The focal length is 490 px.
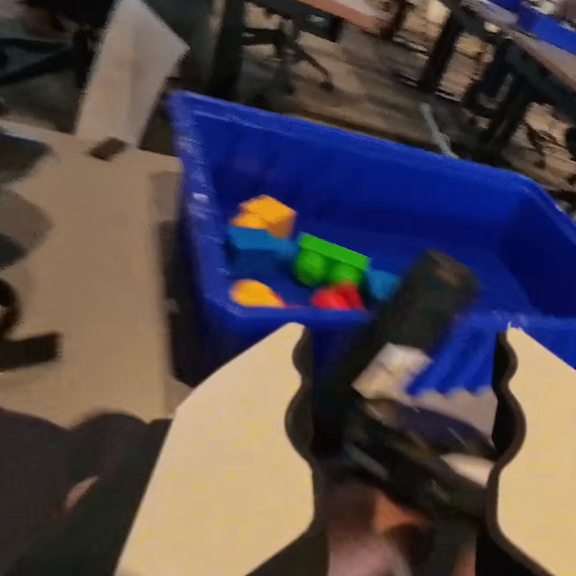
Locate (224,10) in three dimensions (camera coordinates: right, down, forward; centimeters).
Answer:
(-14.1, -76.6, 160.7)

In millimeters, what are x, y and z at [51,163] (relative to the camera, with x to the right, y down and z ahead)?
(-199, -104, 529)

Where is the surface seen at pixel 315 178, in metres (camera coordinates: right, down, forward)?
(0.036, -0.107, 0.529)

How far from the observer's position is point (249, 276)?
46.0 centimetres

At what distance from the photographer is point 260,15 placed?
393.6 centimetres

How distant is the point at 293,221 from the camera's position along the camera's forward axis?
552 mm

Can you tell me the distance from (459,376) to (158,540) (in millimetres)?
355

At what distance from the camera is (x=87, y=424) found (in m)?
0.320

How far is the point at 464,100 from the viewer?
383.8 cm

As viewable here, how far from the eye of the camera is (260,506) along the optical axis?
0.074 metres

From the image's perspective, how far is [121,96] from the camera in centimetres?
163.3

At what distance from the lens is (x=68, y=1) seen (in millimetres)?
1959

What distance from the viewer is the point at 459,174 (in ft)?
1.820
